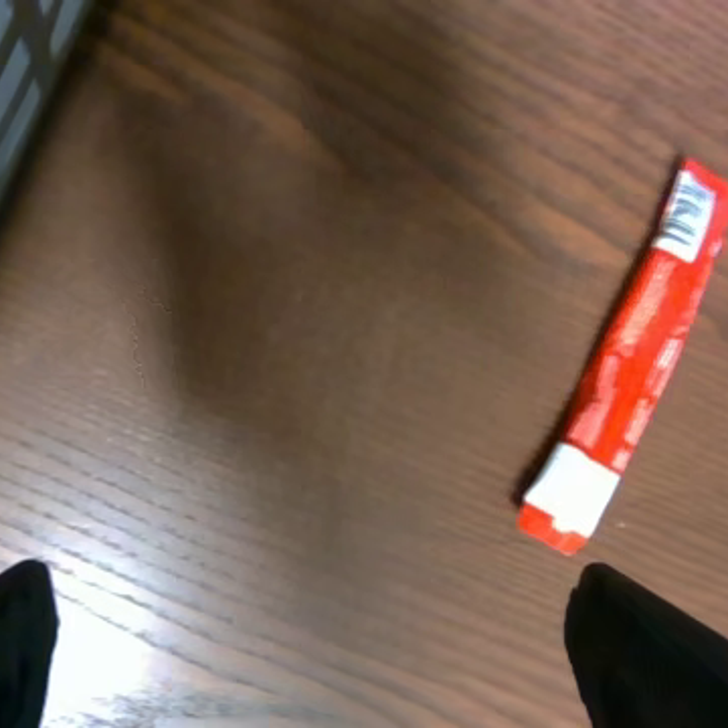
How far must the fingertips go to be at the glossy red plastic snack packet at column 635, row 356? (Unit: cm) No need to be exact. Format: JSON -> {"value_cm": 19}
